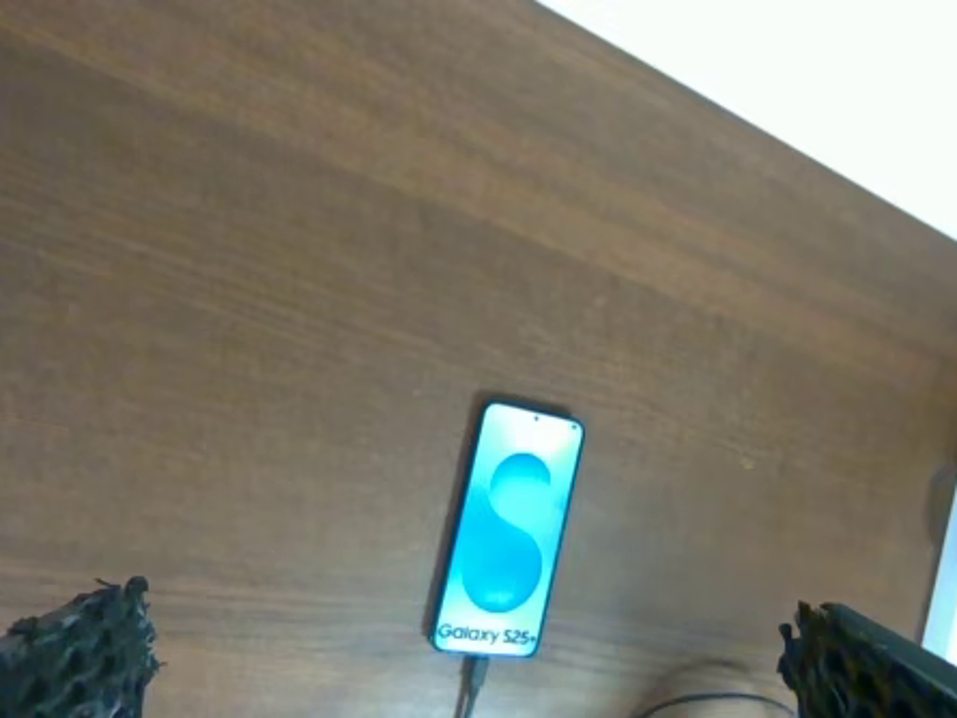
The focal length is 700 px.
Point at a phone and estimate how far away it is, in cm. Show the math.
Pixel: (527, 452)
Edge pixels: (482, 654), (534, 410)
Apparent size = √((534 - 482)² + (654 - 410)²) = 249 px
Real size ≈ 15.7 cm
Depth = focal length × real size / apparent size = 700 × 15.7 / 249 = 44.1 cm
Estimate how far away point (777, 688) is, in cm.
56.1
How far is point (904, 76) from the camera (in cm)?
43.5
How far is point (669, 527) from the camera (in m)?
0.509
